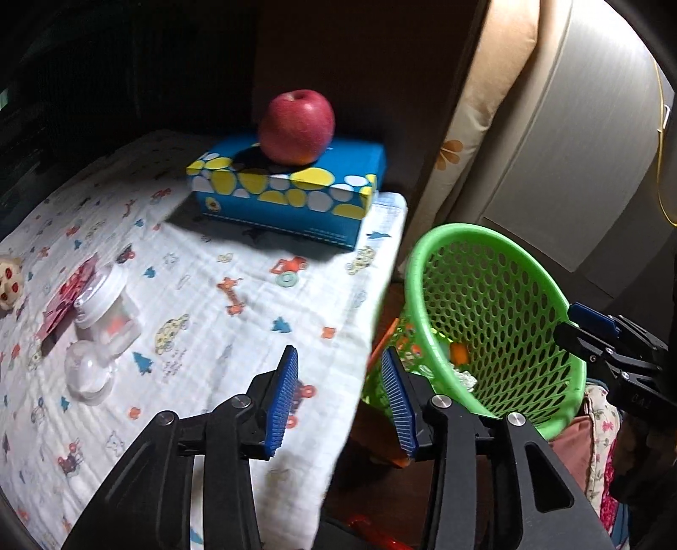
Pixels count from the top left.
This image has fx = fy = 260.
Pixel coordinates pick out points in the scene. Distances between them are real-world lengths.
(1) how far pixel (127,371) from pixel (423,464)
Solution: 804 mm
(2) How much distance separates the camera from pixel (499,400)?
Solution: 319 mm
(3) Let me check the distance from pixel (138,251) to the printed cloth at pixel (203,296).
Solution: 137 mm
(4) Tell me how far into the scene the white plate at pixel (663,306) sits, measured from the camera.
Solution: No white plate in view, so I can't say.
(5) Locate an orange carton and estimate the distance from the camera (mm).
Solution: This image doesn't seem to have an orange carton in it.
